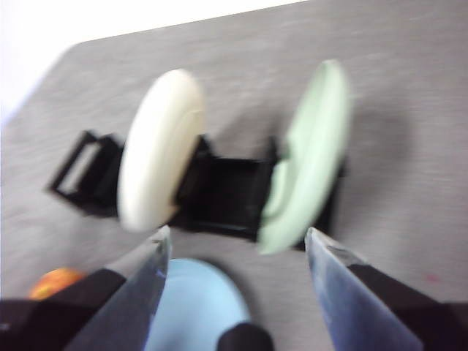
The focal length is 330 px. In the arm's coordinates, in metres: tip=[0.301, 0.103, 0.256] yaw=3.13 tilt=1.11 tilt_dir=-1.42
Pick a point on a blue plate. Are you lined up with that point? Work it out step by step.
Blue plate: at (193, 303)
Spot straight below the gripper: below the picture
Error right in the picture ≈ -0.132 m
Error up in the picture ≈ 0.068 m
Picture right, in the arm's axes = (cos(yaw), sin(yaw)) = (cos(3.13), sin(3.13)) = (-1.000, 0.012)
Picture up, in the arm's axes = (-sin(yaw), cos(yaw)) = (-0.012, -1.000)
Move = error right × picture right + error up × picture up = -0.132 × (-1.000, 0.012) + 0.068 × (-0.012, -1.000) = (0.131, -0.070) m
New position = tip + move = (0.301, 0.103) + (0.131, -0.070) = (0.432, 0.033) m
Distance to move = √(0.131² + (-0.070)²) = 0.149 m
Lined up (within 0.02 m)? 0.149 ≥ 0.02, so no
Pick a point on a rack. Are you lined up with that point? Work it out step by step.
Rack: at (226, 193)
Spot straight below the gripper: below the picture
Error right in the picture ≈ -0.091 m
Error up in the picture ≈ 0.208 m
Picture right, in the arm's axes = (cos(yaw), sin(yaw)) = (cos(3.13), sin(3.13)) = (-1.000, 0.012)
Picture up, in the arm's axes = (-sin(yaw), cos(yaw)) = (-0.012, -1.000)
Move = error right × picture right + error up × picture up = -0.091 × (-1.000, 0.012) + 0.208 × (-0.012, -1.000) = (0.089, -0.209) m
New position = tip + move = (0.301, 0.103) + (0.089, -0.209) = (0.390, -0.106) m
Distance to move = √(0.089² + (-0.209)²) = 0.227 m
Lined up (within 0.02 m)? 0.227 ≥ 0.02, so no
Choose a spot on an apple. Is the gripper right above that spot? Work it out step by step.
Apple: at (54, 281)
Spot straight below the gripper: below the picture
Error right in the picture ≈ -0.287 m
Error up in the picture ≈ 0.091 m
Picture right, in the arm's axes = (cos(yaw), sin(yaw)) = (cos(3.13), sin(3.13)) = (-1.000, 0.012)
Picture up, in the arm's axes = (-sin(yaw), cos(yaw)) = (-0.012, -1.000)
Move = error right × picture right + error up × picture up = -0.287 × (-1.000, 0.012) + 0.091 × (-0.012, -1.000) = (0.286, -0.094) m
New position = tip + move = (0.301, 0.103) + (0.286, -0.094) = (0.587, 0.009) m
Distance to move = √(0.286² + (-0.094)²) = 0.301 m
Lined up (within 0.02 m)? 0.301 ≥ 0.02, so no
